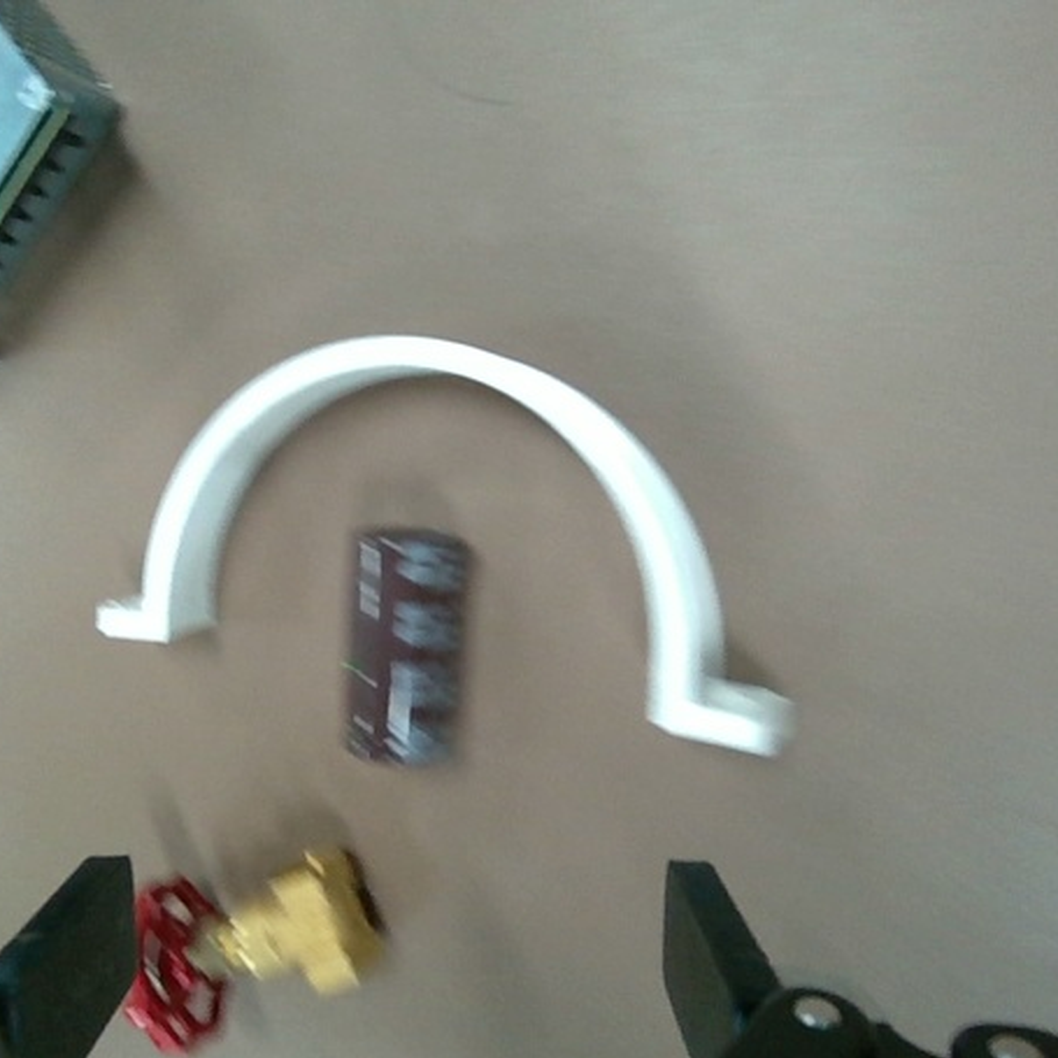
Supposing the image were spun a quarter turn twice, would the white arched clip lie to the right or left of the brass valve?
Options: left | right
left
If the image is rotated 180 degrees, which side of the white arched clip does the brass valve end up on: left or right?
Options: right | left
right
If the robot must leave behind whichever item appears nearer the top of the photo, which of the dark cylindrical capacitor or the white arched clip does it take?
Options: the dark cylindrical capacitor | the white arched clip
the dark cylindrical capacitor
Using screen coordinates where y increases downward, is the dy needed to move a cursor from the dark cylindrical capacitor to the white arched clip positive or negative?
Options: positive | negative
negative
